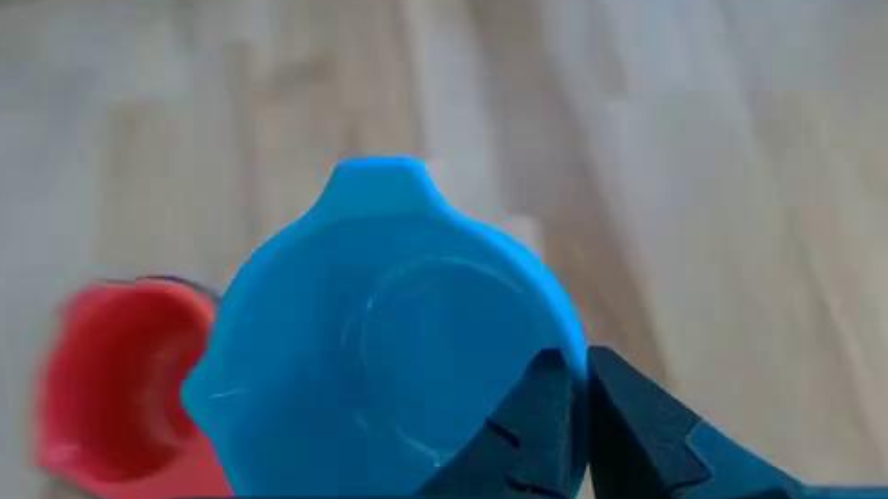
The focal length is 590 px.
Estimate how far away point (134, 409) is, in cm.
24.4
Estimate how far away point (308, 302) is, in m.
0.12
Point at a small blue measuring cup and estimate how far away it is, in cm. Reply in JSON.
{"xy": [393, 310], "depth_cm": 12.7}
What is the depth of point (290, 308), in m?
0.12
